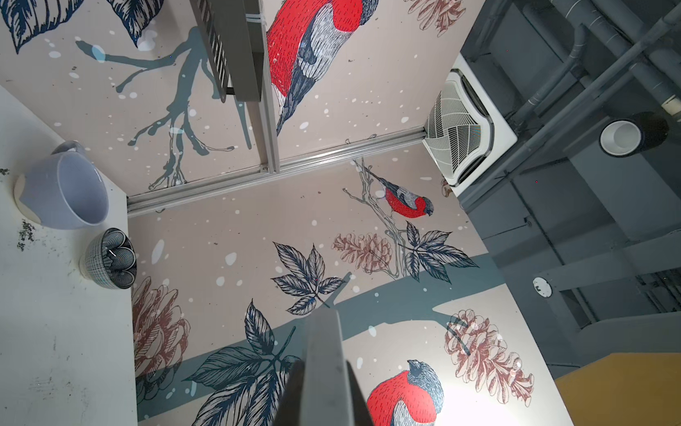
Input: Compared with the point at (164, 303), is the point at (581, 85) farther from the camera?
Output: Yes.
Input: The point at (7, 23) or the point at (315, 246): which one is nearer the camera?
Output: point at (7, 23)
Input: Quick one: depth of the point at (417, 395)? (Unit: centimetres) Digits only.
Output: 67.1
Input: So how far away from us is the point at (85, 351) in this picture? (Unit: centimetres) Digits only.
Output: 43.9
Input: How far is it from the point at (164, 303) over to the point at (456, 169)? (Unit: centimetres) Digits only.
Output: 246.7
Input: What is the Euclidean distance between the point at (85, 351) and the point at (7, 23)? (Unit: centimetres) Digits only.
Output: 48.1
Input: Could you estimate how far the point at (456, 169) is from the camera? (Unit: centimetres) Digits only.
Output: 256.5
